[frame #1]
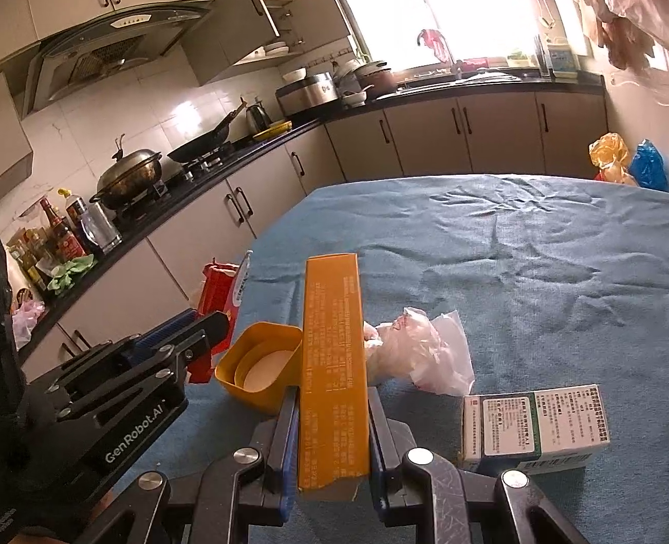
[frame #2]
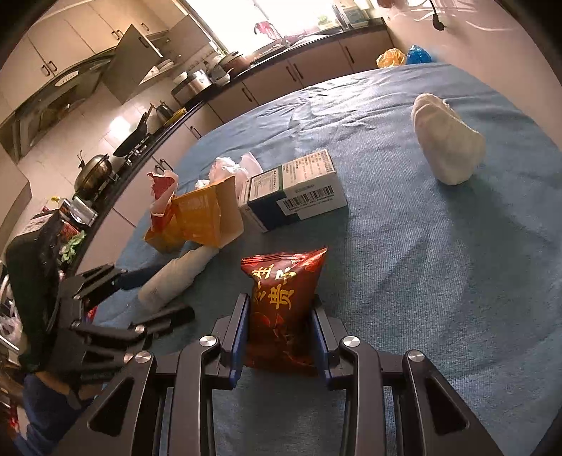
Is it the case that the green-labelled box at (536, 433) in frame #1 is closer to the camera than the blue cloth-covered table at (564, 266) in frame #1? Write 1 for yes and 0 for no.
1
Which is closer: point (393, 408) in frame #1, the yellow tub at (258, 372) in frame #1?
point (393, 408) in frame #1
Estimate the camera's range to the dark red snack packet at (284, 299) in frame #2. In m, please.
0.095 m
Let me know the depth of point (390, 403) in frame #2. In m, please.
0.069 m
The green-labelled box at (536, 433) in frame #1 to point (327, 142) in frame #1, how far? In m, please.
1.735 m
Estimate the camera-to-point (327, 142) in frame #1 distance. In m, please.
1.648 m
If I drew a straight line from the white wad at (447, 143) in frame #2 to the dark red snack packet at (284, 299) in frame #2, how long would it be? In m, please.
0.142 m
